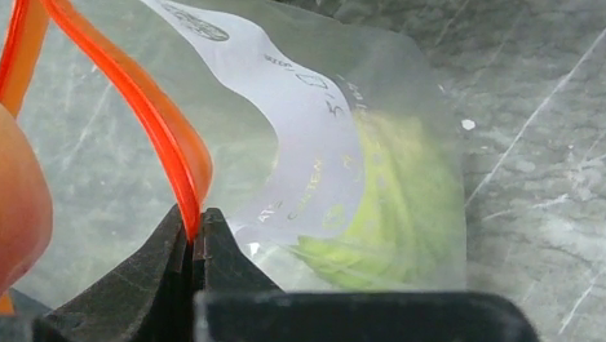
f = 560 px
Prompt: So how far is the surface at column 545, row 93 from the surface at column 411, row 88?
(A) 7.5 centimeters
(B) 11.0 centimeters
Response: A

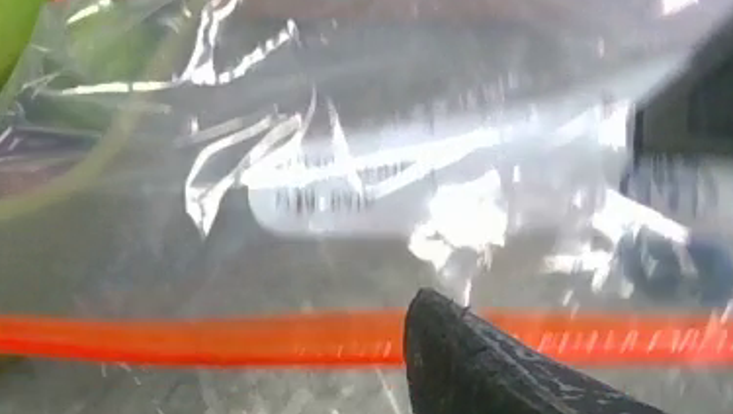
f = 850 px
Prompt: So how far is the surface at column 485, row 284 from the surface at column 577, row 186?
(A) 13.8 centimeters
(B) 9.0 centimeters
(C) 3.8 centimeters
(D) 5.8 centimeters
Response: C

